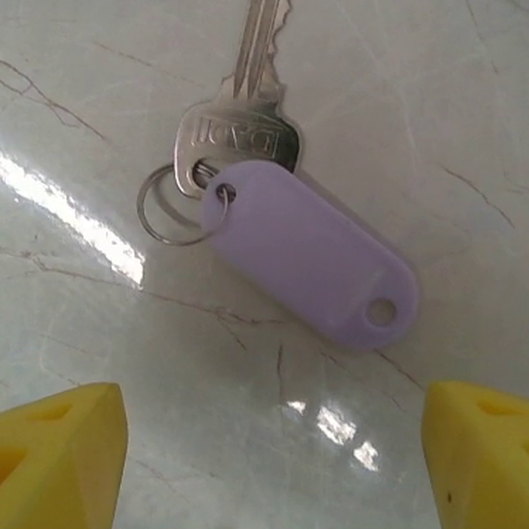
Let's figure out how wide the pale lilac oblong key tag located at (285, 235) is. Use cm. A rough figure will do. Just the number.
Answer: 2
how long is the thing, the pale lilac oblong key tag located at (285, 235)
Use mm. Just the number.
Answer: 49
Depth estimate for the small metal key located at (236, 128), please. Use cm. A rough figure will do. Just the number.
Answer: 11
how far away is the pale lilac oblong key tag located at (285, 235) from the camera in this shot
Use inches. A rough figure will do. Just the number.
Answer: 4
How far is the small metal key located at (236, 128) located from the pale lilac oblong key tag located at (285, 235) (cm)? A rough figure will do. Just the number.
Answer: 2
